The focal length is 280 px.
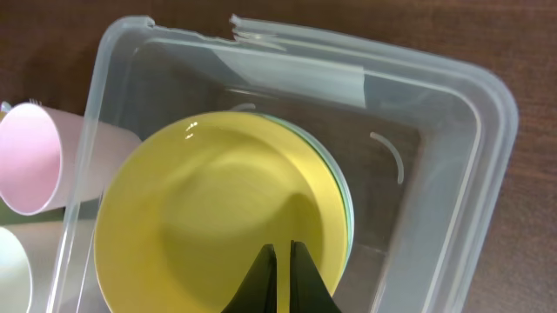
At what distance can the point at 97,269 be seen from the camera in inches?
5.13

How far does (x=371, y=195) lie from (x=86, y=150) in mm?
178

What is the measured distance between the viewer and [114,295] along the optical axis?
13.0cm

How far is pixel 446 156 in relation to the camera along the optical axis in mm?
180

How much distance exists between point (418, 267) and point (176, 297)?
0.15m

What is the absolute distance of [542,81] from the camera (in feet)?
0.54

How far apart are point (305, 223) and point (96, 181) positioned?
0.410 feet

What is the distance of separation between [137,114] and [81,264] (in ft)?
0.32

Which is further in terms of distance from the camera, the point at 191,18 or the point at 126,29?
the point at 191,18

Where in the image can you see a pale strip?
(296, 74)

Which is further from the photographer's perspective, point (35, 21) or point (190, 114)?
point (35, 21)

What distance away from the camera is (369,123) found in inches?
7.72

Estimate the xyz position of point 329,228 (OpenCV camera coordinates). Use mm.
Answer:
(24, 32, 124)

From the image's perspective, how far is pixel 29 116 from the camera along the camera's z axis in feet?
0.67

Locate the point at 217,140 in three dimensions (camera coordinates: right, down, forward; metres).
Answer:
(-0.029, -0.007, 0.139)

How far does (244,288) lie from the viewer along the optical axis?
65 mm

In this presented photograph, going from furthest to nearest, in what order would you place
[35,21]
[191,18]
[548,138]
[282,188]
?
[35,21] → [191,18] → [548,138] → [282,188]

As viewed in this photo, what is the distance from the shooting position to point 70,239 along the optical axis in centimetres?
16.2
